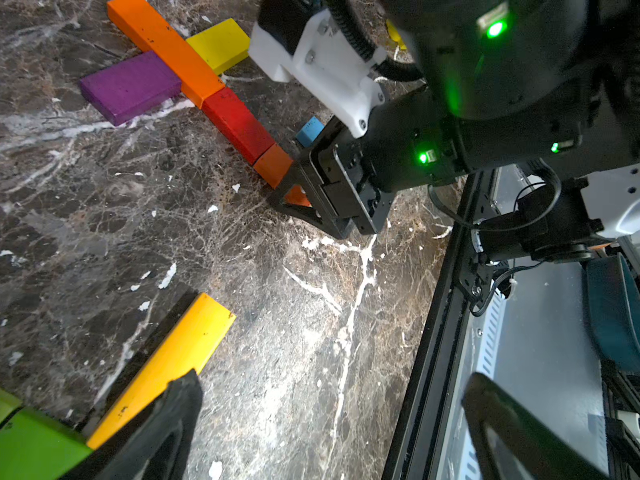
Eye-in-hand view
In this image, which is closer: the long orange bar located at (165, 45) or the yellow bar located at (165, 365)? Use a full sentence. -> The nearer to the camera, of the long orange bar located at (165, 45) and the yellow bar located at (165, 365), is the yellow bar.
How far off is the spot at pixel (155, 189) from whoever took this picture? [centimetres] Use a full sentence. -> From the lens, the spot at pixel (155, 189) is about 20.3 cm away.
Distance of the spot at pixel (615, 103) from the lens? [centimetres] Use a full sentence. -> Looking through the camera, the spot at pixel (615, 103) is about 10.6 cm away.
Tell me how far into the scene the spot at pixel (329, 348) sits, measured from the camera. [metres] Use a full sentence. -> The distance from the camera to the spot at pixel (329, 348) is 0.249 m.
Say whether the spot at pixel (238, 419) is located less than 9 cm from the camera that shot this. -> No.
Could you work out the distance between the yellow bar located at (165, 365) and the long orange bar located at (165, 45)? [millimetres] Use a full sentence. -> In the real scene, the yellow bar located at (165, 365) and the long orange bar located at (165, 45) are separated by 227 mm, point to point.
